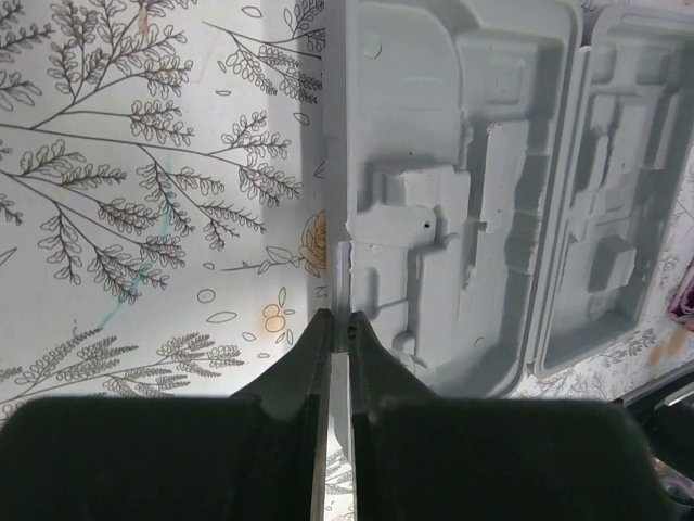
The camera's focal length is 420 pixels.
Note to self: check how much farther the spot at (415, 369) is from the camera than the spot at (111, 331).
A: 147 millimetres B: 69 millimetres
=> B: 69 millimetres
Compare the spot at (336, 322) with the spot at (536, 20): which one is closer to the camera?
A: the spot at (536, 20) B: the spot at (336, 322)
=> B: the spot at (336, 322)
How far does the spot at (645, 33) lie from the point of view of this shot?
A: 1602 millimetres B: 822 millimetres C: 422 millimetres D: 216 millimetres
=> D: 216 millimetres
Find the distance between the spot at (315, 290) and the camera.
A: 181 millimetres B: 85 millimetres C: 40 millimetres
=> A: 181 millimetres
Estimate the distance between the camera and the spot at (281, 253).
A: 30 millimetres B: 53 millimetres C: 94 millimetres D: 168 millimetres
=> D: 168 millimetres
